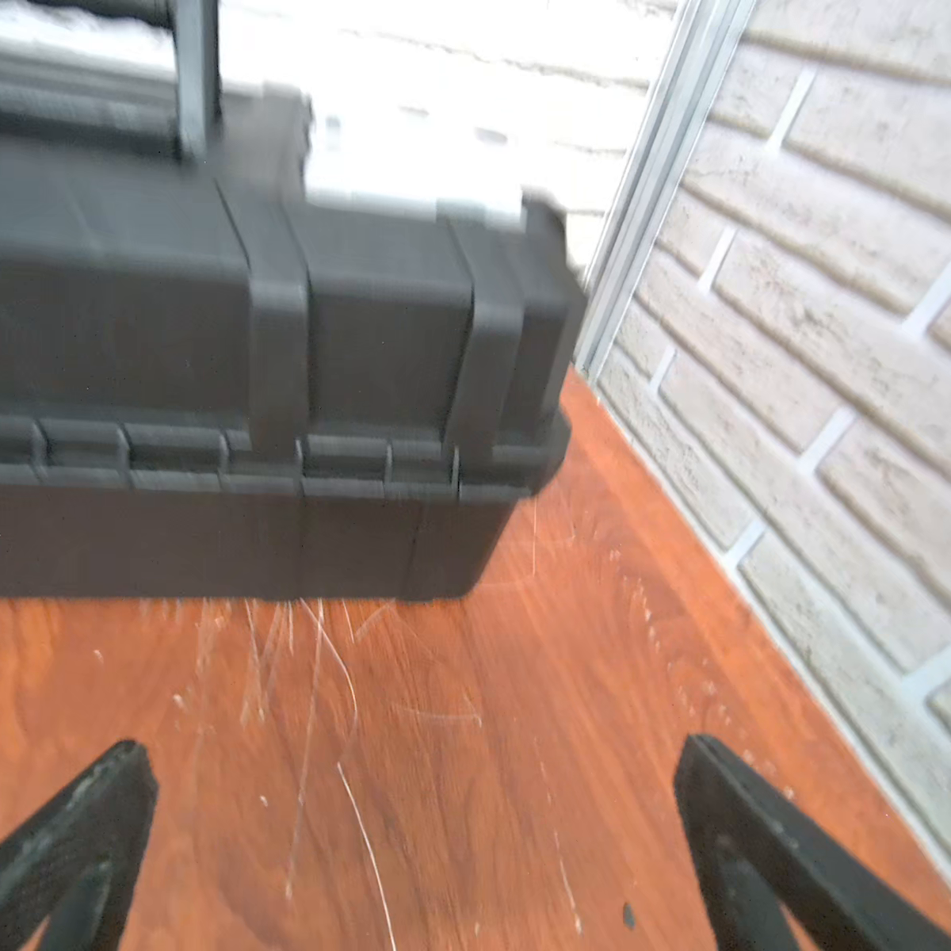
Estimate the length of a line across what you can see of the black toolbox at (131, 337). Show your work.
True span ≈ 16.8 cm
Edge pixels: (127, 595), (135, 156)
Span in pixels = √((135 − 127)² + (595 − 156)²) = 439 px
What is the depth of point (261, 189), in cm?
16.7
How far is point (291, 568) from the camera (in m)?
0.240
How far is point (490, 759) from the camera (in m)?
0.231
